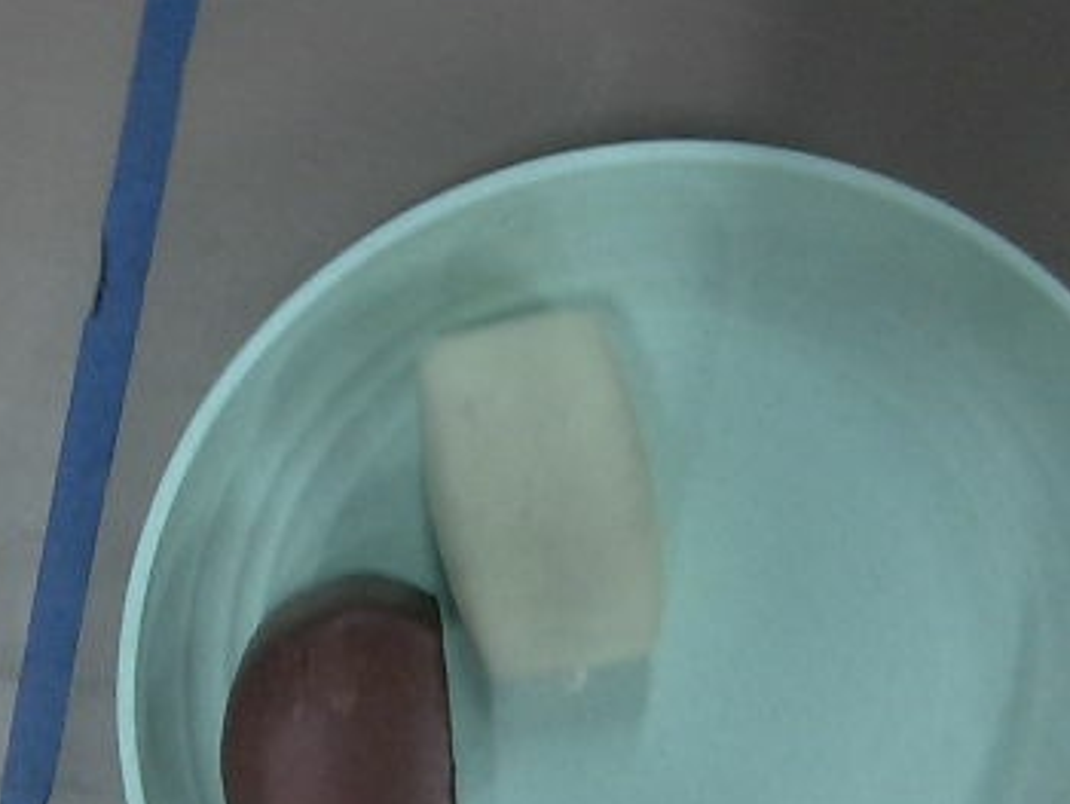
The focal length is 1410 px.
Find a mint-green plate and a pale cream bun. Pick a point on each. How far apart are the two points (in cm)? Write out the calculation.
Mint-green plate: pixel (878, 704), depth ~ 27.2 cm
Pale cream bun: pixel (548, 490), depth ~ 26.0 cm
Offset in the image plane ~ 7.7 cm
Depth offset = 27.2 - 26.0 = 1.2 cm
Straight-line distance = sqrt(offset in the image plane**2 + depth offset**2) = sqrt(7.7**2 + 1.2**2) = 7.8 cm
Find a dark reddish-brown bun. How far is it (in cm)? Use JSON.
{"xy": [346, 768], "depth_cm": 23.5}
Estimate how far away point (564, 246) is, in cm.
25.7
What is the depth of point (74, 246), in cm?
27.1
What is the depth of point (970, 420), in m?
0.262
